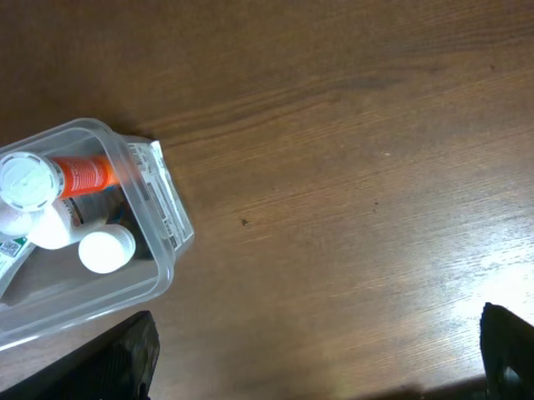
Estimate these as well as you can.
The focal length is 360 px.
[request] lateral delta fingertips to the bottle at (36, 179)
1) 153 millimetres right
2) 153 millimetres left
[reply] 2)
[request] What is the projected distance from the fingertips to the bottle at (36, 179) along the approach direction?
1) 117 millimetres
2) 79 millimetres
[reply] 1)
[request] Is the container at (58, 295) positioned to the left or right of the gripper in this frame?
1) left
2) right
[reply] 1)
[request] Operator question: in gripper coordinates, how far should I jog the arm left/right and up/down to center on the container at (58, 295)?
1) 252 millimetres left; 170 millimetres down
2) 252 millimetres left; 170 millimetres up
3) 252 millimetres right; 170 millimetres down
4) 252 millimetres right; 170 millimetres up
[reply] 1)
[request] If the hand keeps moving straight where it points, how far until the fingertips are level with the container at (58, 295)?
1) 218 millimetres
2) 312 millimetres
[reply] 1)
